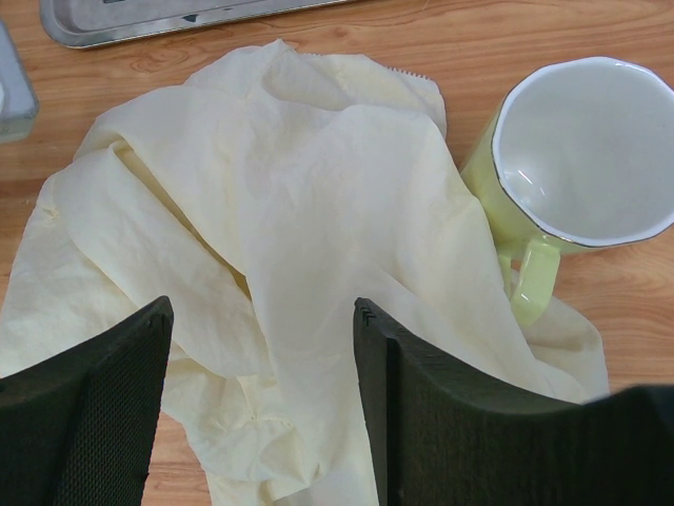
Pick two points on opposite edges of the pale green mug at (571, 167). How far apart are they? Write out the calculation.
Real span: about 7.9 cm
Edge pixels: (515, 88), (625, 244)
Span in the image = sqrt((625 - 515)^2 + (244 - 88)^2) = 191 px
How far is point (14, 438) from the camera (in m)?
0.061
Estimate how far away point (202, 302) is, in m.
0.232
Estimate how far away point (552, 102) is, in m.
0.217
